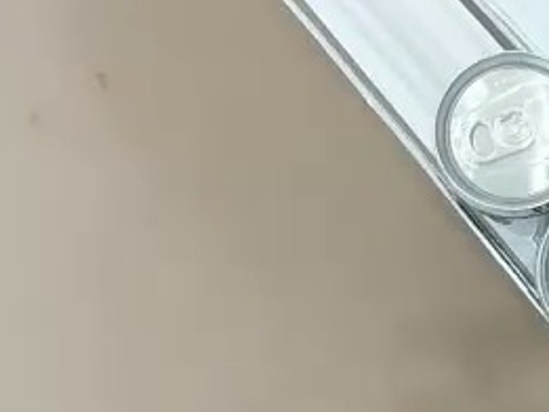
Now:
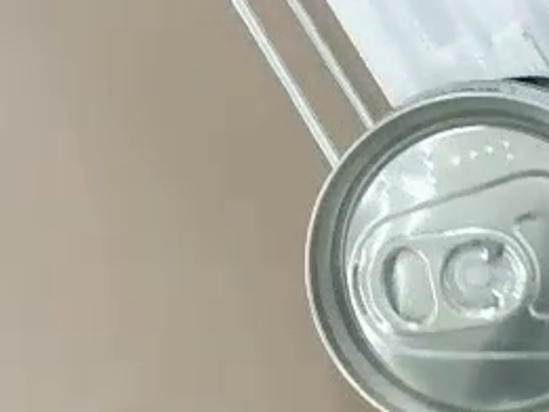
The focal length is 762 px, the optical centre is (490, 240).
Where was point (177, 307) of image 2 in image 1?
[276, 317]
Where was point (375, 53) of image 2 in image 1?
[409, 116]
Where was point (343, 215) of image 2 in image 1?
[445, 116]
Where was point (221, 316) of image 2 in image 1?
[311, 317]
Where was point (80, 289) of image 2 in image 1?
[195, 317]
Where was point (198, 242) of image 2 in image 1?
[291, 265]
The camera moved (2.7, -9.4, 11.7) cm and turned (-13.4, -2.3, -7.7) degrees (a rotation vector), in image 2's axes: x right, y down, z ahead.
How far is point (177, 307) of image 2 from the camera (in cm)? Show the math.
Same point in image 1: (276, 317)
Lens distortion: too large to triangulate
Depth by eye ≈ 28.6 cm
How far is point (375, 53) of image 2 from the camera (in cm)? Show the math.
Same point in image 1: (409, 116)
Lens distortion: small
With the camera's turn undone = (409, 116) rotated by (13.4, 2.3, 7.7) degrees = (466, -85)
Parallax in y = -85 - 53 = -138 px
Pixels from centre = -85 - 240 = -325 px
Depth = (focal length · move down - pixels from centre · move ahead) / parallax = (762 · (-9.4) - (-325) · 11.7) / (-138) = (-7162.8 - (-3802.5)) / (-138) = -3360.3 / (-138) = 24.4 cm
